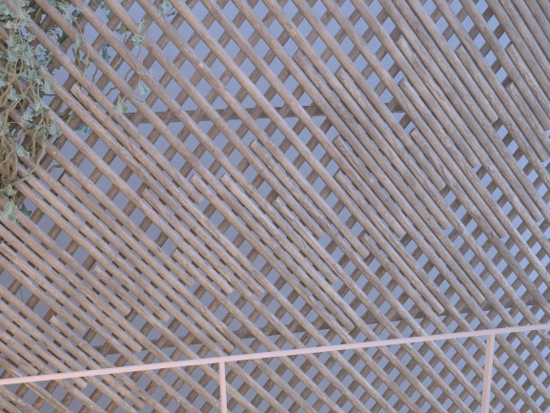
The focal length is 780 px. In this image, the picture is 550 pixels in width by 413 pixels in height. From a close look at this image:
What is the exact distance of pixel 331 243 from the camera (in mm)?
3426

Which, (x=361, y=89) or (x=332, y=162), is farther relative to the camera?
(x=332, y=162)

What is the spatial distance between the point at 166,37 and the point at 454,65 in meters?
1.11

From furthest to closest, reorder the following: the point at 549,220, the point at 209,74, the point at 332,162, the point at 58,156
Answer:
the point at 332,162 > the point at 549,220 > the point at 209,74 > the point at 58,156

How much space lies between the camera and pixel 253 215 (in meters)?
3.24

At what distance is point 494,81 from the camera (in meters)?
3.62

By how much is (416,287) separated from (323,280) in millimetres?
428

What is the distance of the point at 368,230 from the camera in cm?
342

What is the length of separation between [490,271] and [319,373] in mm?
841

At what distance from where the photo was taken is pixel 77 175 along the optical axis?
299cm

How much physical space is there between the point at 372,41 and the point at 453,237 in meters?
1.44

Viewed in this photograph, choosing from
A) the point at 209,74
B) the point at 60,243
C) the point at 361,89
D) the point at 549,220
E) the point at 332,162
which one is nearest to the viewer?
the point at 209,74

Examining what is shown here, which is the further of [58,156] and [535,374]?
[535,374]

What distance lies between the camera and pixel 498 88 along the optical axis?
363 centimetres

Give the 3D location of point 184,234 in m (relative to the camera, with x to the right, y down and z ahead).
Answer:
(-0.33, 0.09, 3.13)

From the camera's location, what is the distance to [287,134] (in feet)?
10.8

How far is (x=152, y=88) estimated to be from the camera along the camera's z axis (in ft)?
10.2

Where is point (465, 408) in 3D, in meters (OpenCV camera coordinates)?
(0.87, 0.84, 3.60)

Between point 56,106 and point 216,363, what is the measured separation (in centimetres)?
105

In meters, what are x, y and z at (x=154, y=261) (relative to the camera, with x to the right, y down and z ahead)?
(-0.44, 0.18, 3.08)

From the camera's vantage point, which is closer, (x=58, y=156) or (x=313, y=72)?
(x=58, y=156)

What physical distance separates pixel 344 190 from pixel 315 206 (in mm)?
141

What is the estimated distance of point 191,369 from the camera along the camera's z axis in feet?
10.4
